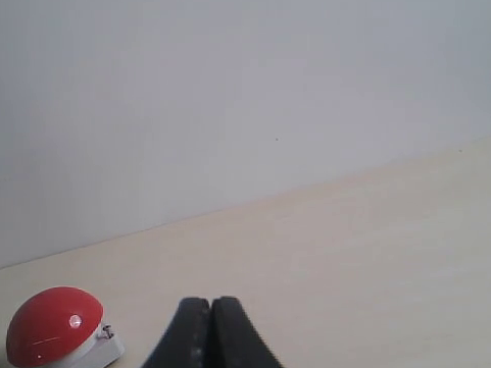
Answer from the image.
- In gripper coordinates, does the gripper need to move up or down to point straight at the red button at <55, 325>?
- down
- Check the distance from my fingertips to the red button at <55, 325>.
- 35.7 centimetres
